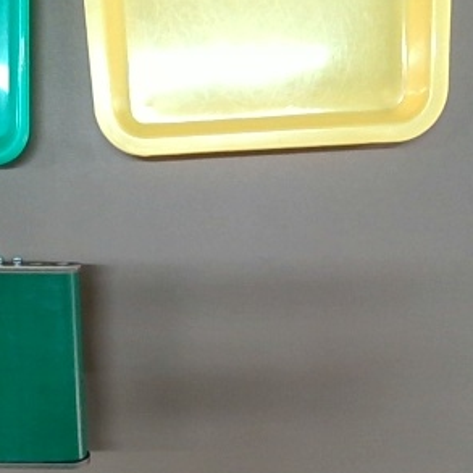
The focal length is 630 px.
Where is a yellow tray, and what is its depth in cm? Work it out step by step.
Location: (238, 37)
Edges: (89, 42), (447, 42)
Size in pixels = 447 - 89 = 358 px
Actual size: about 26.5 cm
Distance = focal length * actual size / size in pixels = 630 * 26.5 / 358 = 46.6 cm
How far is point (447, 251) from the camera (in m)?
0.52
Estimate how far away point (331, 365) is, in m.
0.54
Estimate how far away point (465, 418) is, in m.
0.55
